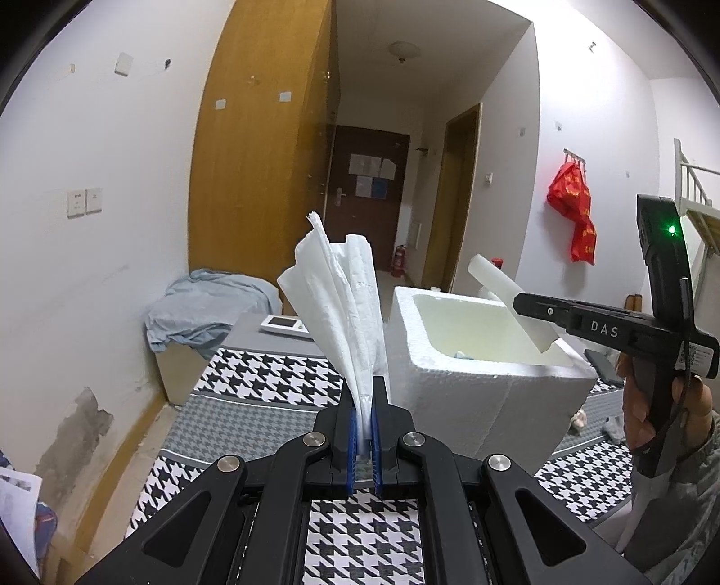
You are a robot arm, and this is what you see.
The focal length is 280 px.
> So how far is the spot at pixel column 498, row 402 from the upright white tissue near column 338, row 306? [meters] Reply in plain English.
The direct distance between the spot at pixel column 498, row 402 and the upright white tissue near column 338, row 306 works out to 0.14 meters.
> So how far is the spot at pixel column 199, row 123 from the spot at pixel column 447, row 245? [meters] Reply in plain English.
The direct distance between the spot at pixel column 199, row 123 and the spot at pixel column 447, row 245 works out to 2.53 meters.
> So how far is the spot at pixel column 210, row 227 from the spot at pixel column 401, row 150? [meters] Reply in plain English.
The direct distance between the spot at pixel column 210, row 227 and the spot at pixel column 401, row 150 works out to 3.10 meters.
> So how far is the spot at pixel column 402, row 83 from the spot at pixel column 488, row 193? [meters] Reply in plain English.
The direct distance between the spot at pixel column 402, row 83 and the spot at pixel column 488, row 193 works out to 2.13 meters.
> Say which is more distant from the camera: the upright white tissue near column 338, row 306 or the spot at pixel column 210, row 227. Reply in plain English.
Between the upright white tissue near column 338, row 306 and the spot at pixel column 210, row 227, the one lying at greater depth is the spot at pixel column 210, row 227.
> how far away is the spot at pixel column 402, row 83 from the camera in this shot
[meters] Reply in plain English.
Relative to the camera, the spot at pixel column 402, row 83 sits at a depth of 2.47 meters.
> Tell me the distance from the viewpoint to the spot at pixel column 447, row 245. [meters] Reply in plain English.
The spot at pixel column 447, row 245 has a depth from the camera of 2.80 meters.
